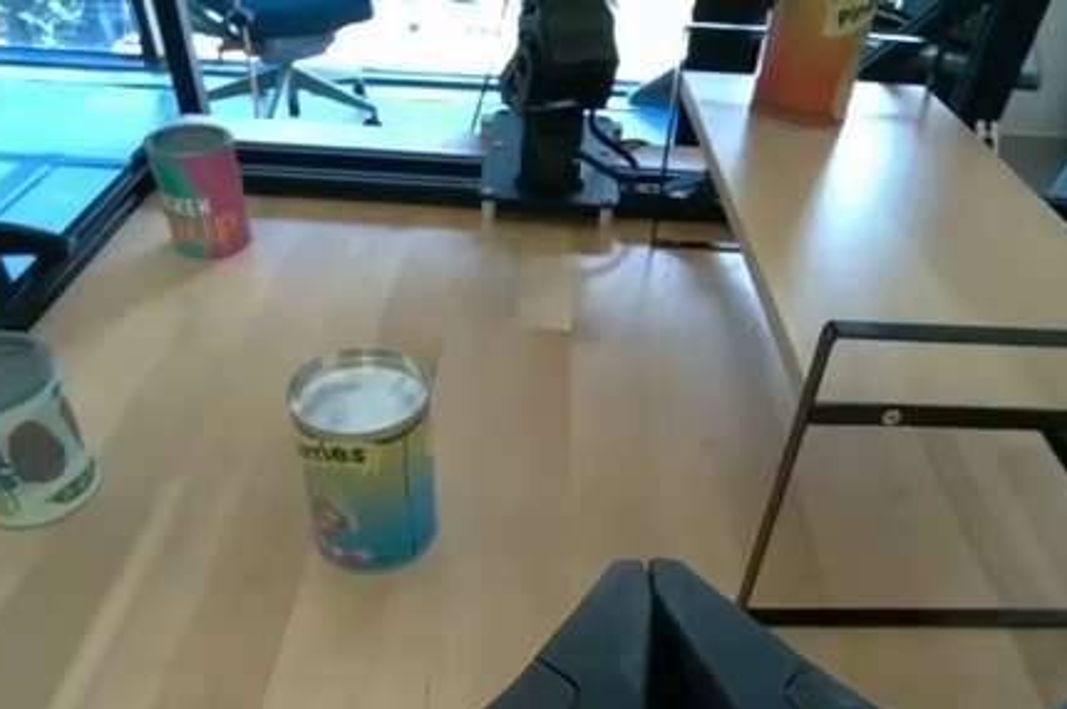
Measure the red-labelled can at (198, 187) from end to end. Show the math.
Actual size ~ 10.1 cm
Edges: (185, 125), (213, 256)
Size in pixels = sqrt((213 - 185)**2 + (256 - 125)**2) = 134 px
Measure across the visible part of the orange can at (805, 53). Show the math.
Actual size ~ 6.6 cm
Edges: (764, 42), (858, 69)
Size in pixels = sqrt((858 - 764)**2 + (69 - 42)**2) = 98 px
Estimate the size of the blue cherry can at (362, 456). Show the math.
Actual size ~ 11.4 cm
Edges: (357, 351), (368, 568)
Size in pixels = sqrt((368 - 357)**2 + (568 - 351)**2) = 217 px
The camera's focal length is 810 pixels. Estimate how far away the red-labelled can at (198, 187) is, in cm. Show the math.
Distance from the camera = focal length * actual size / size in pixels = 810 * 10.1 / 134 = 61.1 cm
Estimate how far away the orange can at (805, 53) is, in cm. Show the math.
Distance from the camera = focal length * actual size / size in pixels = 810 * 6.6 / 98 = 54.6 cm
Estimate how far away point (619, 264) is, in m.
0.691
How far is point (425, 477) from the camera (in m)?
0.411
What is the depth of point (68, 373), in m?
0.534
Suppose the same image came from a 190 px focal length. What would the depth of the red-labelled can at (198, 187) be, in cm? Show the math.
Distance from the camera = focal length * actual size / size in pixels = 190 * 10.1 / 134 = 14.3 cm
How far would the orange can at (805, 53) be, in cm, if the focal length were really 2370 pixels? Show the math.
Distance from the camera = focal length * actual size / size in pixels = 2370 * 6.6 / 98 = 159.6 cm
